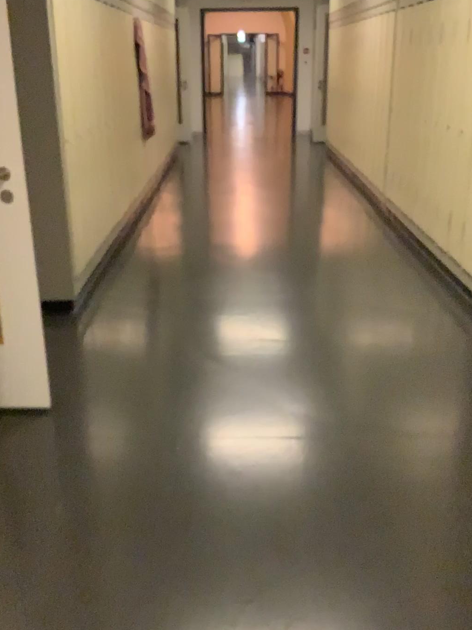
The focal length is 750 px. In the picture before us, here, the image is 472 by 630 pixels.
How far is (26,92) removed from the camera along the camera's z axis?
3.68 meters

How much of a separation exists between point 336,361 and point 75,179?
6.31ft

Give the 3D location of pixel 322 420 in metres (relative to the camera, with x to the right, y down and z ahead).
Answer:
(0.36, 0.43, 3.06)

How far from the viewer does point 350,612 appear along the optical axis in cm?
199

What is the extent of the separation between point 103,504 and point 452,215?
3180 millimetres

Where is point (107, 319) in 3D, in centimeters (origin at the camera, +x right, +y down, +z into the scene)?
(-73, 3, 424)

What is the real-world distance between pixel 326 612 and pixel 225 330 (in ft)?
7.34

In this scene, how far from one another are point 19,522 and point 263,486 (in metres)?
0.82

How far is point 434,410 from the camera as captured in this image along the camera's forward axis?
3.14m

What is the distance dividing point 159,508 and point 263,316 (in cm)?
198

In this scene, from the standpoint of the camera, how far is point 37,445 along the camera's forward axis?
9.45 feet

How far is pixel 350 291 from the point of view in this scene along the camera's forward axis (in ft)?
15.5

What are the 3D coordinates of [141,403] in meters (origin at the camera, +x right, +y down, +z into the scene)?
(-0.41, 0.38, 3.23)

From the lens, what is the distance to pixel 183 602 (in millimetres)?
2033

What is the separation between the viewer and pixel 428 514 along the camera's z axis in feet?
7.96

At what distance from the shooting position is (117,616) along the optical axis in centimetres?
198

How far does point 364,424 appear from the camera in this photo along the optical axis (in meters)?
3.03
